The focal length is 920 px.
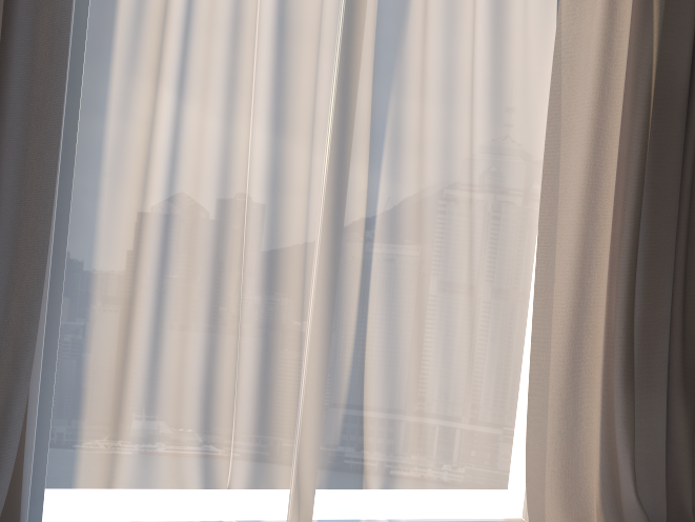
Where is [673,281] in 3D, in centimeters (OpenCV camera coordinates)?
(107, 7, 300)

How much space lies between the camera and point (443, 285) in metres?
2.88

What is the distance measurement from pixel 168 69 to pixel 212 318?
71cm

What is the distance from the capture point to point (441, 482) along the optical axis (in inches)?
117

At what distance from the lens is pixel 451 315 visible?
288 cm

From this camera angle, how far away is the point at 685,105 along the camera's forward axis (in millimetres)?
2952

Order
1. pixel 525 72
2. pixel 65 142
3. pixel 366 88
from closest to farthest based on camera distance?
1. pixel 65 142
2. pixel 366 88
3. pixel 525 72

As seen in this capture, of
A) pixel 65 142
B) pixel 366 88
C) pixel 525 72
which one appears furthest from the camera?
pixel 525 72

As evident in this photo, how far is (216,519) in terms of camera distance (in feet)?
8.92

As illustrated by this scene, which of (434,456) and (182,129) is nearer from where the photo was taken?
(182,129)

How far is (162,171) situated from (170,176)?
0.12 ft

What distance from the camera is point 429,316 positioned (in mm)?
2888

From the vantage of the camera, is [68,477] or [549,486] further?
[549,486]

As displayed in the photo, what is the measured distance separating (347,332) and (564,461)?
86cm

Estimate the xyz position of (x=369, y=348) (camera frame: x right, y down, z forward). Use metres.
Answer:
(0.07, 0.27, 2.87)

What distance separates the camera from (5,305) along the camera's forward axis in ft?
7.90

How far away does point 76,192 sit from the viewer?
2540mm

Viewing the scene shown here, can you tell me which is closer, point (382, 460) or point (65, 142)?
point (65, 142)

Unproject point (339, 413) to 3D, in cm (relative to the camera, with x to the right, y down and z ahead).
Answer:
(-2, 45, 279)

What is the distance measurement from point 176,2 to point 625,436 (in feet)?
6.17

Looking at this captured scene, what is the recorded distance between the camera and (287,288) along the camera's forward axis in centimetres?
268

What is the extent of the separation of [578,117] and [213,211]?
119 centimetres

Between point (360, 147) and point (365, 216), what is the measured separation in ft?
0.67
